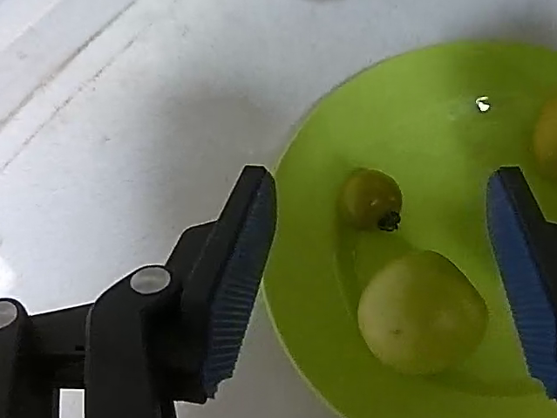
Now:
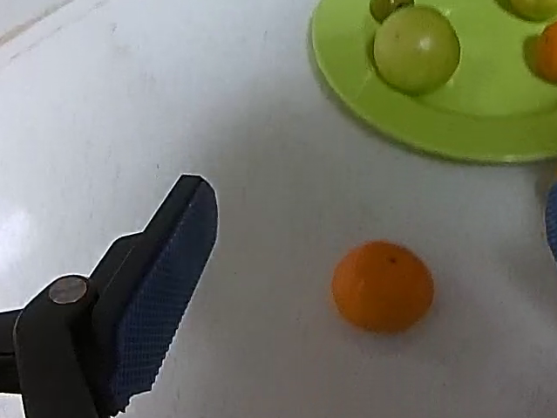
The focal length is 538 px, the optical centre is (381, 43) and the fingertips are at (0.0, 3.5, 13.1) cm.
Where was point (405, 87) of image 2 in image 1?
[418, 373]
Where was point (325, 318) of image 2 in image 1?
out of view
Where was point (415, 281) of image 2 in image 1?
out of view
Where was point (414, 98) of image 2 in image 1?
[431, 379]
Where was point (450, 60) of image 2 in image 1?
[478, 330]
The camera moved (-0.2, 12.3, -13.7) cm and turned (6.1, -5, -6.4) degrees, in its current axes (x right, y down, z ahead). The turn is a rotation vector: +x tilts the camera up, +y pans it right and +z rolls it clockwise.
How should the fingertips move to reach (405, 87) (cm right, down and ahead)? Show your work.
Same point in image 1: (418, 373)
Lens distortion: too large to triangulate
Depth by eye ≈ 30.5 cm
Right of the camera = (x - centre x) · depth / focal length = (405 - 381) · 30.5 / 538 = 1.4 cm
Down from the camera = (y - centre y) · depth / focal length = (87 - 43) · 30.5 / 538 = 2.5 cm
From the fingertips = (right, down, depth) - fingertips = (1.4, 2.5, 30.5) - (0.0, 3.5, 13.1) = (1.4, -1.0, 17.4) cm
Would closing now pinch that exact spot? no
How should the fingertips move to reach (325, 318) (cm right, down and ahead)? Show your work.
Same point in image 1: out of view, so can't triangulate
Depth by eye ≈ 22.0 cm
Right of the camera ≈ -2.5 cm
Down from the camera ≈ 12.4 cm
From the fingertips = (right, down, depth) - fingertips = (-2.5, 12.4, 22.0) - (0.0, 3.5, 13.1) = (-2.5, 8.9, 8.9) cm
Would closing now pinch that exact spot? no
